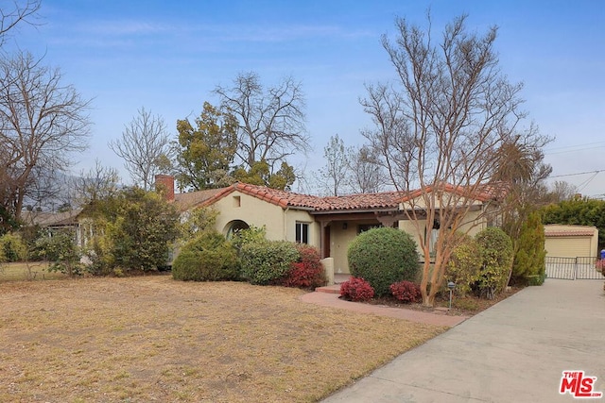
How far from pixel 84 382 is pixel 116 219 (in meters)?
13.1

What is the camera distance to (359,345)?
6.65m

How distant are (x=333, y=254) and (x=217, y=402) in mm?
15223

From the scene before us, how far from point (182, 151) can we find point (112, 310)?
88.0ft

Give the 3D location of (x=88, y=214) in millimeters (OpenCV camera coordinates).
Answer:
(-9326, 576, 17203)

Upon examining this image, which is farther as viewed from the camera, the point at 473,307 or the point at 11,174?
the point at 11,174

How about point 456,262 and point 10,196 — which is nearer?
point 456,262

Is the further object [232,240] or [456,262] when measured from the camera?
[232,240]

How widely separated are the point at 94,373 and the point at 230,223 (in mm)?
14193

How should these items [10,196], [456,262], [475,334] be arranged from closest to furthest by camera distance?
[475,334] < [456,262] < [10,196]

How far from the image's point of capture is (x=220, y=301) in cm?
1070

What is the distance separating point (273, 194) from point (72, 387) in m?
13.4

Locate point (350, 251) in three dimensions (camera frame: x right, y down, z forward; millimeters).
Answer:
(1485, 1559, 12289)

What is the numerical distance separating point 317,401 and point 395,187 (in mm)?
7594

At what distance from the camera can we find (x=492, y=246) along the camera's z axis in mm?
12156

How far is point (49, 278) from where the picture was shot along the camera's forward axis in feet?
52.8

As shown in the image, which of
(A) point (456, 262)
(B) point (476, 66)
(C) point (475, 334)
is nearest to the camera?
(C) point (475, 334)

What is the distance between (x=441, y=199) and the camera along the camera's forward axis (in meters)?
10.4

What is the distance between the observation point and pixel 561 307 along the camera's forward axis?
36.5 ft

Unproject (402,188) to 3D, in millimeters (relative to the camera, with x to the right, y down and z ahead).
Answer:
(2813, -373, 11141)

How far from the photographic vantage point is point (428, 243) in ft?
34.8

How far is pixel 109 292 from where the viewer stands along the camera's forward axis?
40.6ft

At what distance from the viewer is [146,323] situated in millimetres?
7977
